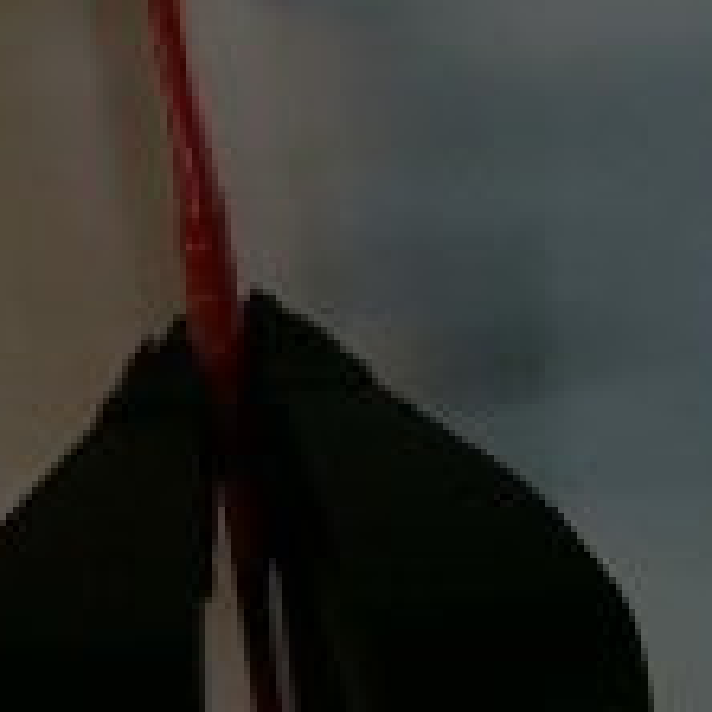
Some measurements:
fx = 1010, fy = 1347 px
At what distance from the camera does the spot at (458, 99) appear, in mm?
~158 mm
At what distance from the camera does the spot at (477, 131) appear, in mm?
~159 mm
At what distance from the camera does the spot at (606, 683) appear, in mm?
~78 mm
At what distance from the camera does the spot at (112, 221) appear, in mm?
~162 mm
At what distance from the camera does the spot at (323, 439) appear, in mm?
~102 mm
